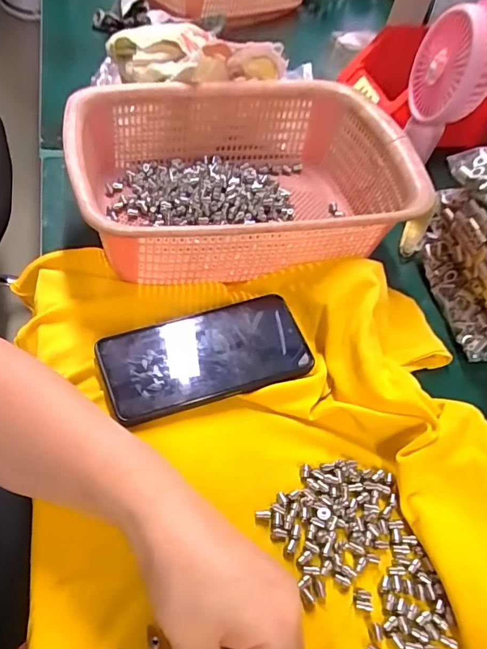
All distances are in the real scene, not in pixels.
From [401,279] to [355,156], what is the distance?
12.8 centimetres

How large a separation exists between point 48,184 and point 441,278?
40.5 centimetres

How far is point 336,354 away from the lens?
1.217ft

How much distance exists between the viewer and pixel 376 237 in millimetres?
427

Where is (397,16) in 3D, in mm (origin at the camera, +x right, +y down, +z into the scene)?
(162, -331, 688)

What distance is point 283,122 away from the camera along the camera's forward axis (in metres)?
0.541

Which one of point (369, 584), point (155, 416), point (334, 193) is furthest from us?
point (334, 193)

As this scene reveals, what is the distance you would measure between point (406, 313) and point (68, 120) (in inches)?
13.24

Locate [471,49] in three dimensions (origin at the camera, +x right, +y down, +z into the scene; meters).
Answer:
(0.167, -0.195, 0.464)

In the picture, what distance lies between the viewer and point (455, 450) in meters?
0.321

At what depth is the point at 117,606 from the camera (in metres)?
0.206

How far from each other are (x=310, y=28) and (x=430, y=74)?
1.877 ft

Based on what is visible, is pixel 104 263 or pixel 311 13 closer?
pixel 104 263

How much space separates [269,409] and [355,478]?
0.264 ft

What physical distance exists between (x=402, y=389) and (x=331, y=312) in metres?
0.087

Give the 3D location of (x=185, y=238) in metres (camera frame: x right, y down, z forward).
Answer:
(-0.050, -0.057, 0.357)

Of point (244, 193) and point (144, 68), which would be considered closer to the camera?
point (244, 193)

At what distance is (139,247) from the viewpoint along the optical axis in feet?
1.177

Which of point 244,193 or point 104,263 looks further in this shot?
point 244,193

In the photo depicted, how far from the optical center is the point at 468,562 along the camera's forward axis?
0.282 meters

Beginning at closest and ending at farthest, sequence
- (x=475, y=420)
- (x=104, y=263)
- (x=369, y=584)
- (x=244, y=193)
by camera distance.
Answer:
(x=369, y=584)
(x=475, y=420)
(x=104, y=263)
(x=244, y=193)

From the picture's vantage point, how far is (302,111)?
53.9 centimetres

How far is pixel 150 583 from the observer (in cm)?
16.7
